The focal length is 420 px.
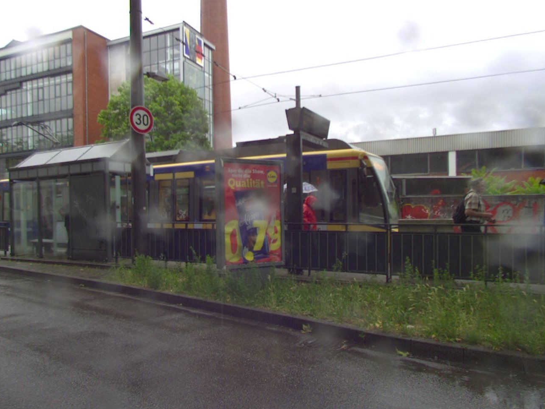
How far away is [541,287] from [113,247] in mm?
8600

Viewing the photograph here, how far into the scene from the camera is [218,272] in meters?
6.91

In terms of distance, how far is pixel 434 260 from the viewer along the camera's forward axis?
707 cm

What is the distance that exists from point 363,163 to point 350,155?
368mm

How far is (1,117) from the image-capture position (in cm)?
4028

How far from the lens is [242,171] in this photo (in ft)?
23.8

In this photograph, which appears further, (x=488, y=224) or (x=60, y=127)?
(x=60, y=127)

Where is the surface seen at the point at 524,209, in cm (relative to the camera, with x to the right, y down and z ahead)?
(905, 18, 1625)

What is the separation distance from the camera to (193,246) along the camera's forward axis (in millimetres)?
9034

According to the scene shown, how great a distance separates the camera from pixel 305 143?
8.78 meters

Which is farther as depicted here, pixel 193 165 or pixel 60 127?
pixel 60 127

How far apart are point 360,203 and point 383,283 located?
511cm

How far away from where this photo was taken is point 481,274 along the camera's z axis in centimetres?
682

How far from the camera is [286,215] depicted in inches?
313

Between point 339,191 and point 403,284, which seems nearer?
point 403,284

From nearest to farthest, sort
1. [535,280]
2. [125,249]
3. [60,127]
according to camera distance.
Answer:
[535,280], [125,249], [60,127]

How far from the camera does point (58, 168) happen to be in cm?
1091

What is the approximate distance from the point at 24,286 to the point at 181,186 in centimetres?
502

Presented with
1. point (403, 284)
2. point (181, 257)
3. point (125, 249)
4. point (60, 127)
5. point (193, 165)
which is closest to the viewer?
point (403, 284)

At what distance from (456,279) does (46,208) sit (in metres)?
11.5

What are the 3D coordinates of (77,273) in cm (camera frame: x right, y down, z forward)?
(-459, 157, 950)

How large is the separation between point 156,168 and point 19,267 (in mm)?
4713

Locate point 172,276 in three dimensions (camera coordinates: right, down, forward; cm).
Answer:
(-193, 135, 795)
